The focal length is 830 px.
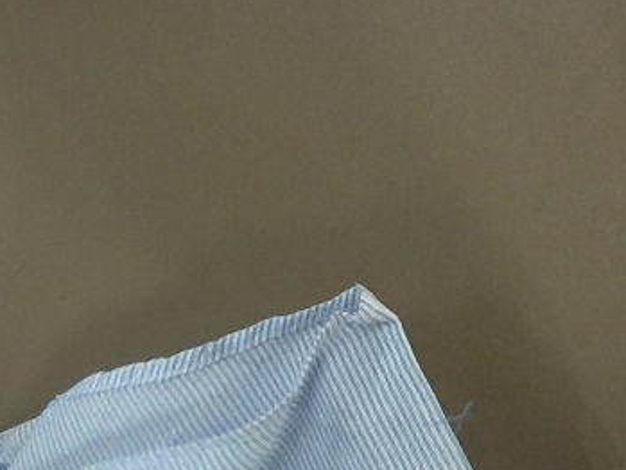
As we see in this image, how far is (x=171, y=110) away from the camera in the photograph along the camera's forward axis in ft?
1.033

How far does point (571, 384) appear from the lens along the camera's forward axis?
0.277m

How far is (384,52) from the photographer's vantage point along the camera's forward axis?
0.293 m

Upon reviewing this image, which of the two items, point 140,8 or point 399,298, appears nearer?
point 399,298

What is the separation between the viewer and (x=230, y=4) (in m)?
0.309

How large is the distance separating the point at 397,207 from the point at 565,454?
102 mm

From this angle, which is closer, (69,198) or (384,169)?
(384,169)

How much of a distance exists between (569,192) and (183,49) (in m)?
0.151

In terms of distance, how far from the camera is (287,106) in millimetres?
303

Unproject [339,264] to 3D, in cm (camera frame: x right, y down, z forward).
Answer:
(1.0, 1.1, 29.7)

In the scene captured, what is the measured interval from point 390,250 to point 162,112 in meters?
0.102

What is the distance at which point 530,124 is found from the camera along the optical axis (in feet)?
0.920

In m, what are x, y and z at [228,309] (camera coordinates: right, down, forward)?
(-0.031, 0.028, 0.309)

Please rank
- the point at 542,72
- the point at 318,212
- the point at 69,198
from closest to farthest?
the point at 542,72
the point at 318,212
the point at 69,198

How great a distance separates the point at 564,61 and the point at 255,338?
14.5 cm

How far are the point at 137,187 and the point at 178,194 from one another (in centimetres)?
1.7

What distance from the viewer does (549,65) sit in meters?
0.278

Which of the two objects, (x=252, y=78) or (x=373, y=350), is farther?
(x=252, y=78)

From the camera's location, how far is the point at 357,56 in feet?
0.971

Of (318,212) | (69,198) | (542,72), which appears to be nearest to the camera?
(542,72)

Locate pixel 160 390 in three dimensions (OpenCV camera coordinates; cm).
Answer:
(-5.7, 5.8, 31.4)

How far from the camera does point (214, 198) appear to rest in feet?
1.017

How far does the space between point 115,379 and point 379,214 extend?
0.119m
